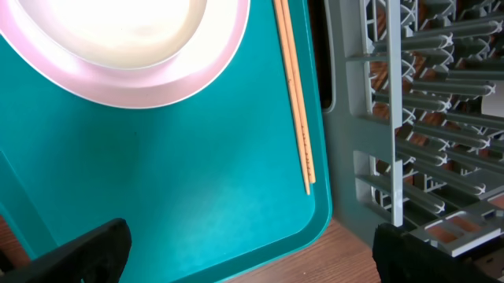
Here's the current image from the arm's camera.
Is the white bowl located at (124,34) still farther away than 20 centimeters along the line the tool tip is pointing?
No
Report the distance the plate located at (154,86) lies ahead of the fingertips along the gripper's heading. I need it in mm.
Approximately 152 millimeters
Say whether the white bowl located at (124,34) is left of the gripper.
Yes
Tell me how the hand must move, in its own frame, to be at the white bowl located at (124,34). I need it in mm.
106 millimeters left, then 59 millimeters up, then 157 millimeters forward
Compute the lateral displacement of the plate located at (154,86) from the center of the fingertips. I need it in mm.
86 millimeters left
